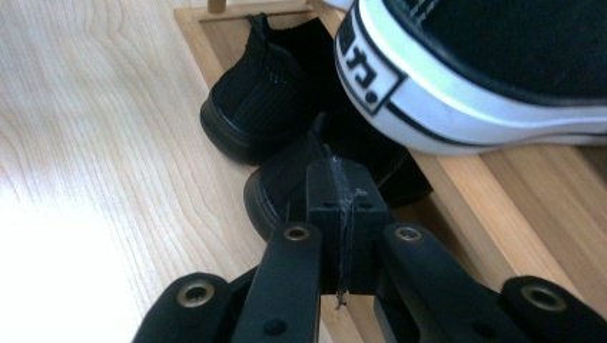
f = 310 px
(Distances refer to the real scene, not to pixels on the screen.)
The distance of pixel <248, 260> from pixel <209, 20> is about 27 centimetres.
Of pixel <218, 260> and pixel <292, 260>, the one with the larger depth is pixel <218, 260>.
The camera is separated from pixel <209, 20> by 35 centimetres.
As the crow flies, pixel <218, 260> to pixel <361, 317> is 13 centimetres.
